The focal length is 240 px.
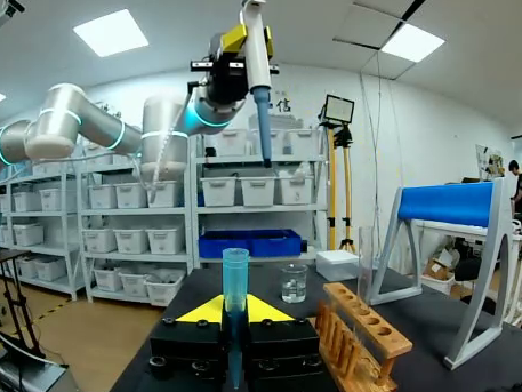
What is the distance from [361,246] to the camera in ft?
1.007

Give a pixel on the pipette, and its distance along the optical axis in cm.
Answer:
[257, 64], 23.8 cm

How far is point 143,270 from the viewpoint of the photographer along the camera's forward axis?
216.3 centimetres

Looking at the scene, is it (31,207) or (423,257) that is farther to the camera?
(423,257)

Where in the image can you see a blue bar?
[449, 203]

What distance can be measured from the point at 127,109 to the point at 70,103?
250.1cm

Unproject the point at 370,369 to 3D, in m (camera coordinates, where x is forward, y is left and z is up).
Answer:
(0.242, -0.159, -0.233)

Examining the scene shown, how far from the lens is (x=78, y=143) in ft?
6.211

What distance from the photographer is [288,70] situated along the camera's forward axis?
2.622 metres

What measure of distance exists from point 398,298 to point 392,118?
2934 millimetres

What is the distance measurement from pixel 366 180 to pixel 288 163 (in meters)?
1.076

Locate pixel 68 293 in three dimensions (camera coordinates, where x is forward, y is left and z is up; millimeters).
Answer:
(1796, 2016, -1015)

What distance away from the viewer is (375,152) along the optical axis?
2.658 m

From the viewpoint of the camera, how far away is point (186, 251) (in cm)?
194.4

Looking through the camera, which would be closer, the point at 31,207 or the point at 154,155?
the point at 154,155

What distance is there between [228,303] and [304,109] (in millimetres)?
2768

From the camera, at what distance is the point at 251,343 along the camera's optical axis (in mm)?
75

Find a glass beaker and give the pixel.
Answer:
[293, 282]

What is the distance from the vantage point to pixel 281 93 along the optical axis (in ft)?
8.533

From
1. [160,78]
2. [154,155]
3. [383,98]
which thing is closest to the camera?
[154,155]
